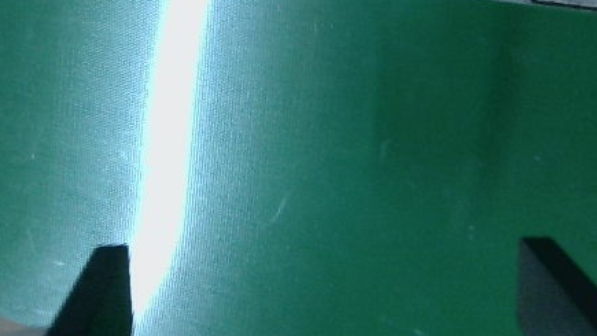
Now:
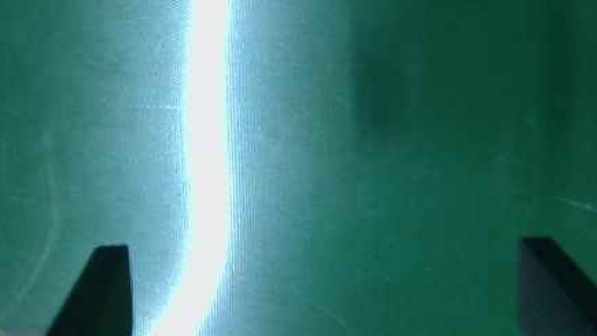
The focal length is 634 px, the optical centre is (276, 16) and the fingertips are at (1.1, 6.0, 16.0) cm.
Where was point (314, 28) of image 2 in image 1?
[306, 40]
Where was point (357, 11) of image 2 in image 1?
[349, 30]
